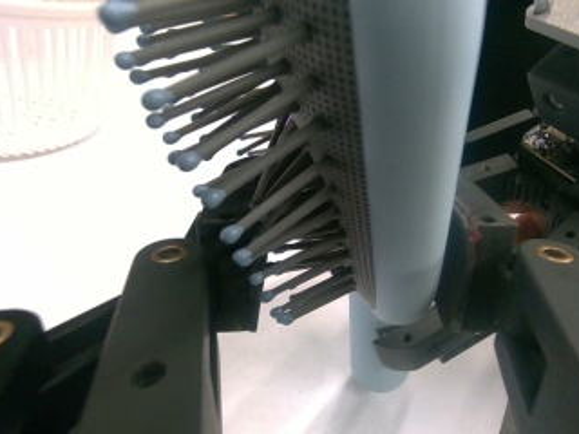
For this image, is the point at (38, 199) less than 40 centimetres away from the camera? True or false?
true
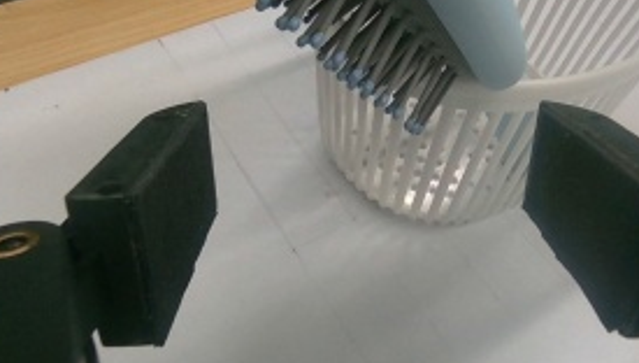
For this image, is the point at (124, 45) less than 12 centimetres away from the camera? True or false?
false
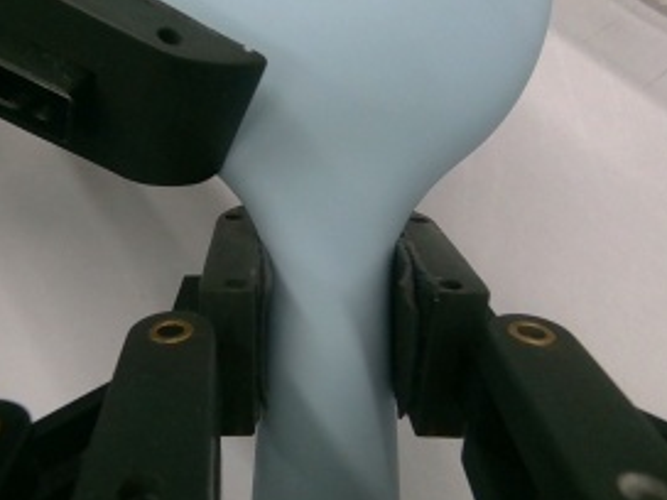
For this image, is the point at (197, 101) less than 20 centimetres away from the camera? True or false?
true
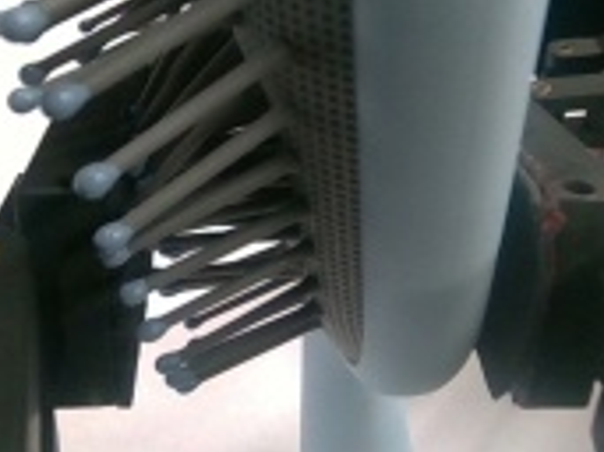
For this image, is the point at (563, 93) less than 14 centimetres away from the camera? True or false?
false
